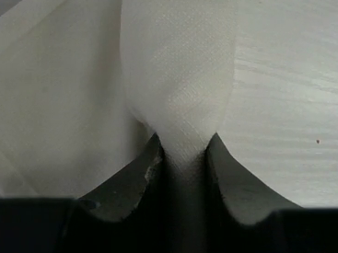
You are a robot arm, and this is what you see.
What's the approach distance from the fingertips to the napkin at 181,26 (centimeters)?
1.7 cm
